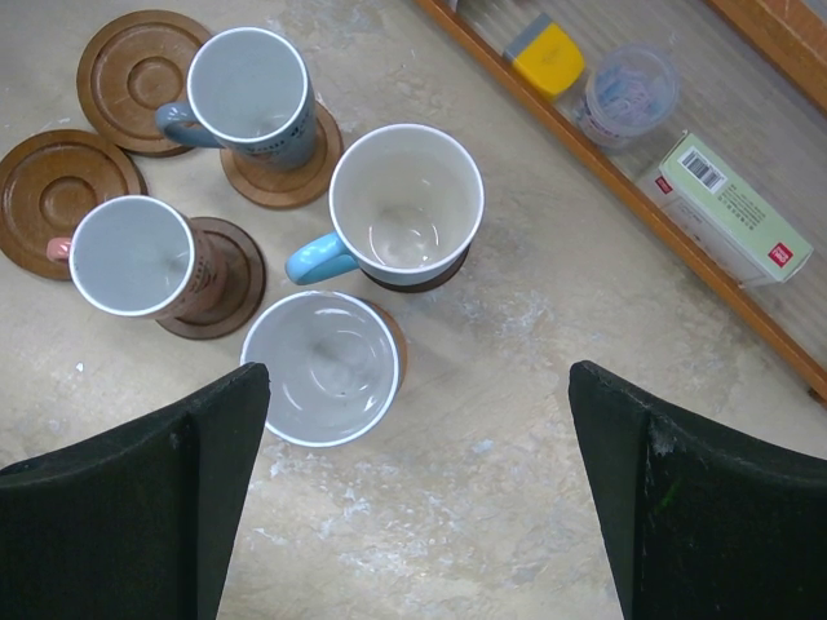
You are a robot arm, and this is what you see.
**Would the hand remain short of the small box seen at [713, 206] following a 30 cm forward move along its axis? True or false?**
False.

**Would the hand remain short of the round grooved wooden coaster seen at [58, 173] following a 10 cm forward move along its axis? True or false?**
True.

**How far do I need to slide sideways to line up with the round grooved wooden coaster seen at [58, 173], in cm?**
left: 26.3

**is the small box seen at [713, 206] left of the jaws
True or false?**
False.

